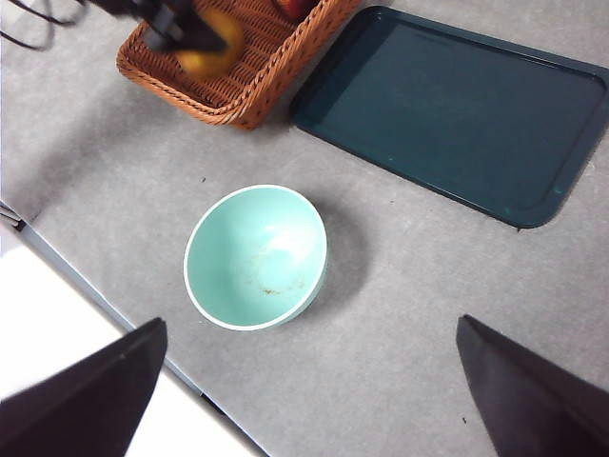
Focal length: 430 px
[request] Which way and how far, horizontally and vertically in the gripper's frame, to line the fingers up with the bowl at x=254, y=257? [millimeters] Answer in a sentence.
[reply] Go 54 millimetres to the left and 98 millimetres down.
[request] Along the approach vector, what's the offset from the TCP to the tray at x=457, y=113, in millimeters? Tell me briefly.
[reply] 299 millimetres more.
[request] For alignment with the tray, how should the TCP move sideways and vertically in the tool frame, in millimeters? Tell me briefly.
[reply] 132 millimetres to the right and 27 millimetres up.
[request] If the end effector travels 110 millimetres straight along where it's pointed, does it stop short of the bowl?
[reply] yes
